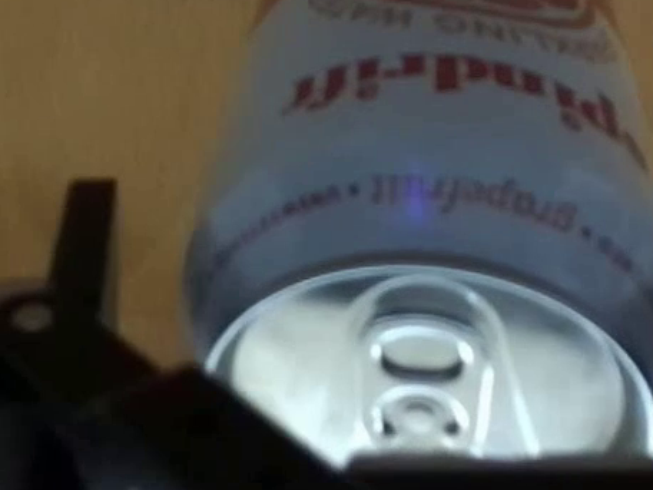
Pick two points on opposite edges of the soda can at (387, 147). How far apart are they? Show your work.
Actual size ≈ 5.6 cm
Opposite edges: (221, 149), (641, 146)
Size in pixels = sqrt((641 - 221)^2 + (149 - 146)^2) = 420 px
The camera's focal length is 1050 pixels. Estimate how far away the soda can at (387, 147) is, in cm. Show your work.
Depth = focal length * actual size / size in pixels = 1050 * 5.6 / 420 = 14.0 cm
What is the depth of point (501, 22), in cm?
15.1
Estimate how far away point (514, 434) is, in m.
0.14
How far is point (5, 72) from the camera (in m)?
0.26
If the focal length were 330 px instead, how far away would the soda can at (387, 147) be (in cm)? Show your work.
Depth = focal length * actual size / size in pixels = 330 * 5.6 / 420 = 4.4 cm
